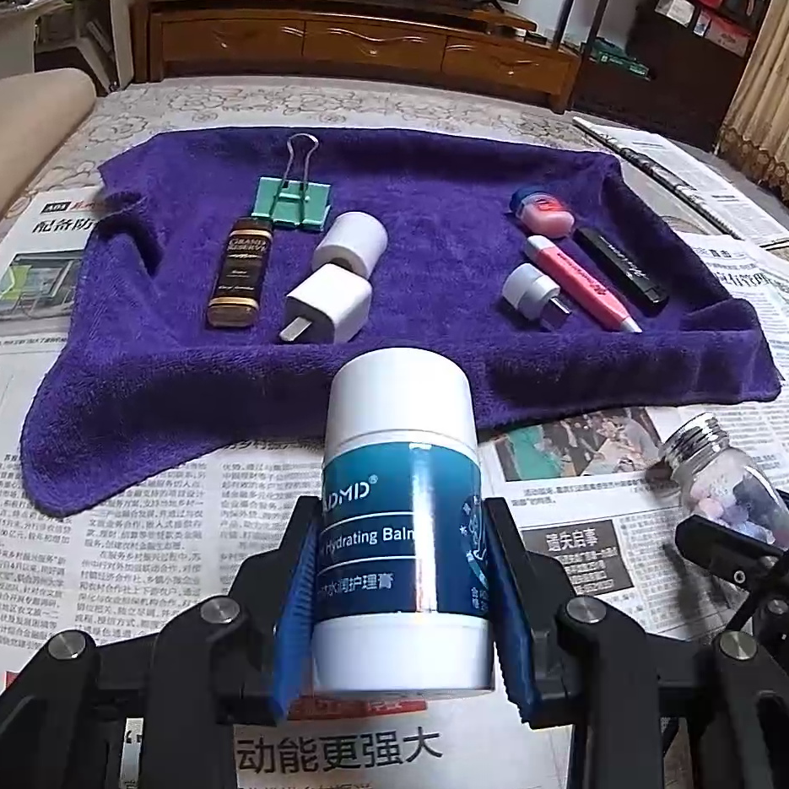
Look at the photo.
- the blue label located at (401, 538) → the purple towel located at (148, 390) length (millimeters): 115
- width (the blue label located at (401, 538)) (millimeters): 31
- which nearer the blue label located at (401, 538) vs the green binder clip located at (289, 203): blue label
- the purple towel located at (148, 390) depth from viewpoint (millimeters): 162
